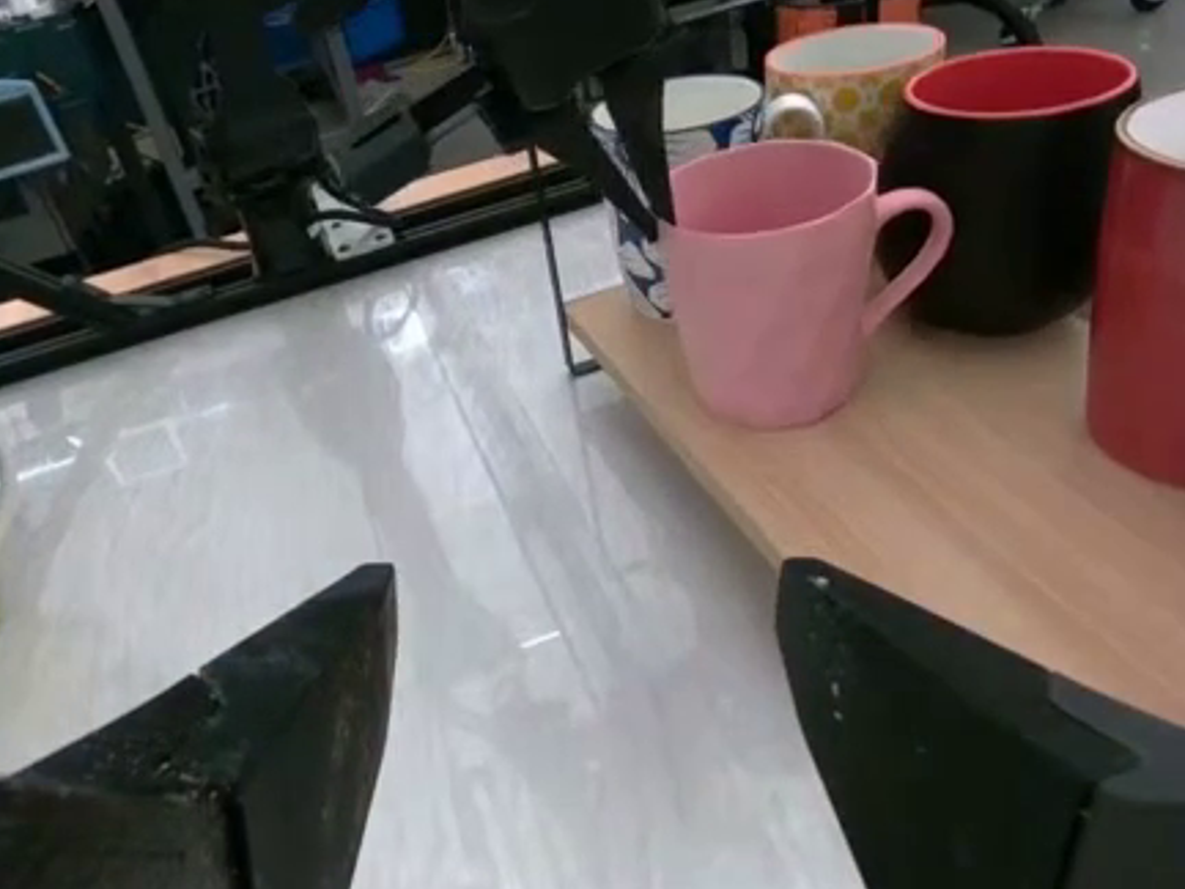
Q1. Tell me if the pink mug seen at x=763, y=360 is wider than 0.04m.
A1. yes

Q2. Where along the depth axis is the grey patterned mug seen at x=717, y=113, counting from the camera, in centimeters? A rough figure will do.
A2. I'd say 40cm.

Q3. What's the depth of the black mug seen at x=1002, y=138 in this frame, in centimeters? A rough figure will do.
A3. Somewhere near 33cm.

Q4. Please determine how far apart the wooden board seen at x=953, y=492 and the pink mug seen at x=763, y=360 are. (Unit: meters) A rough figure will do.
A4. 0.09m or so.

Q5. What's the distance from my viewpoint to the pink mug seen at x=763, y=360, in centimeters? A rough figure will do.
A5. Close to 36cm.

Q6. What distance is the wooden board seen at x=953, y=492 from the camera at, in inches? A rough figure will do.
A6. It's roughly 13in from the lens.

